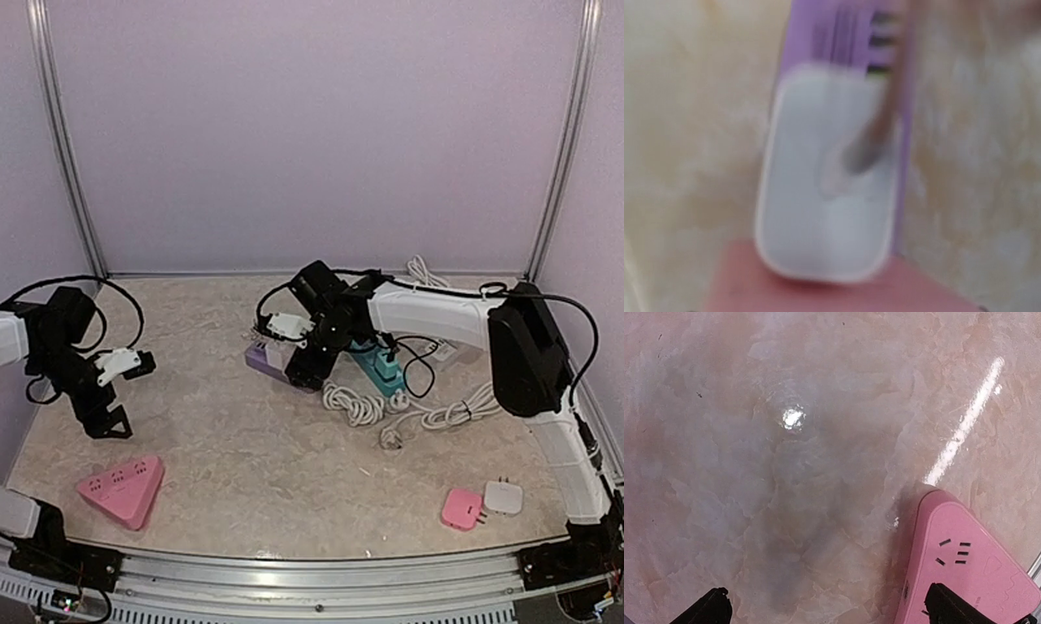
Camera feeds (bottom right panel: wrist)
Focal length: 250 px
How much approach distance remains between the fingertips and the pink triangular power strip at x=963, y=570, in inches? About 1.3 in.
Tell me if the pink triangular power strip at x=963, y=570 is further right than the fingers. yes
